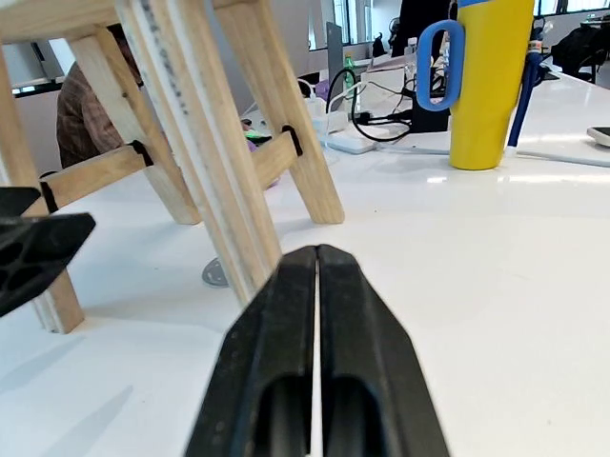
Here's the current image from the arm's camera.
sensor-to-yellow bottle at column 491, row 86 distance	346 mm.
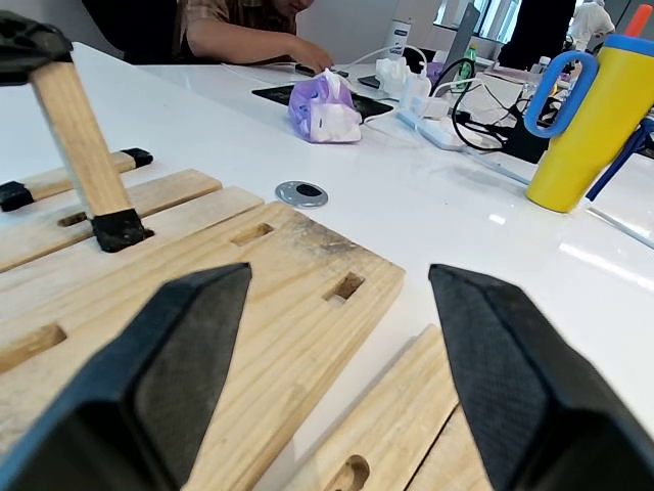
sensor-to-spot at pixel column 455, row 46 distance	889 mm.
